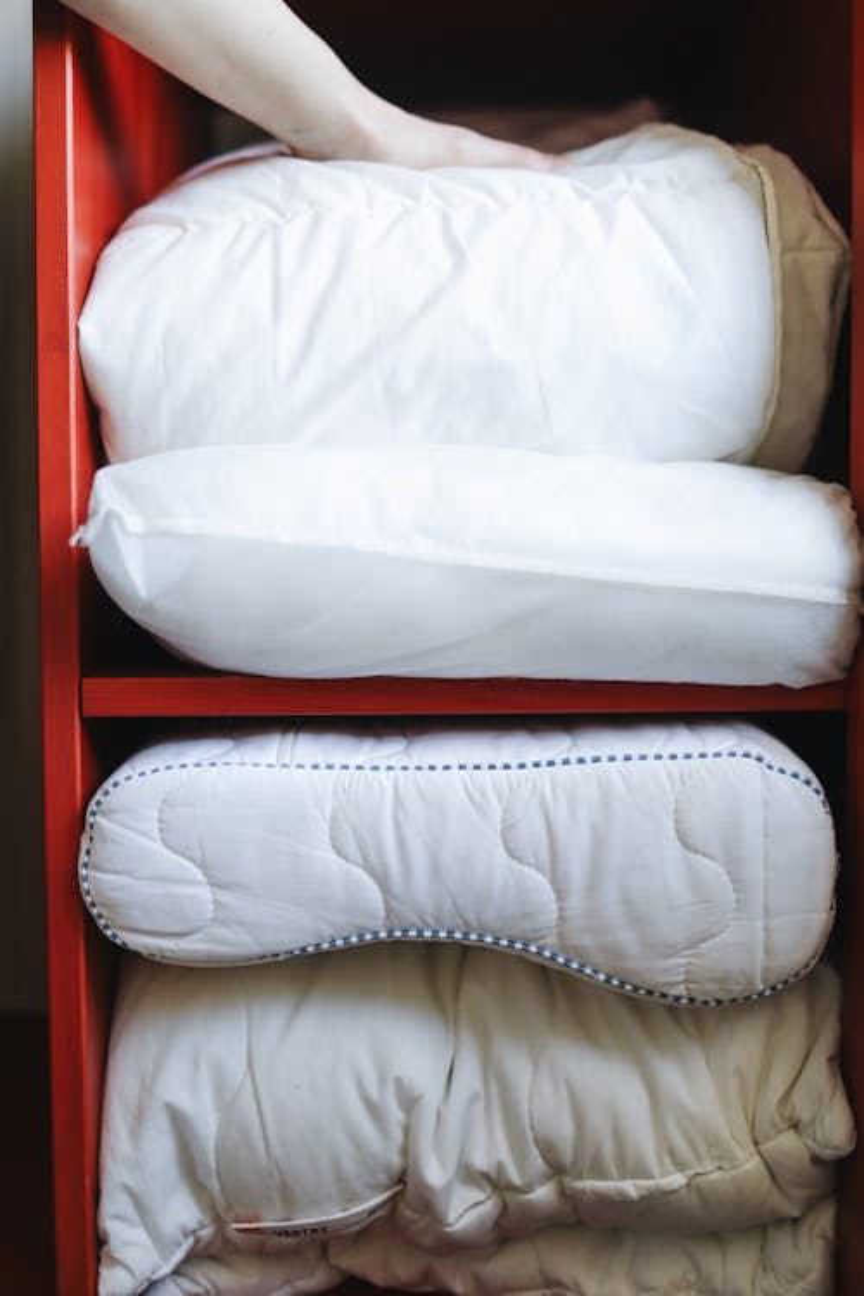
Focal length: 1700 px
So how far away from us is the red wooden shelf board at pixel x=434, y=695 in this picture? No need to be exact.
37 inches
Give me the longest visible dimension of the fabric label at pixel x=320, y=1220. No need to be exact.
4 inches
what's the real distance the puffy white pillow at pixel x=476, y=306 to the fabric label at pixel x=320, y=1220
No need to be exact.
20 inches
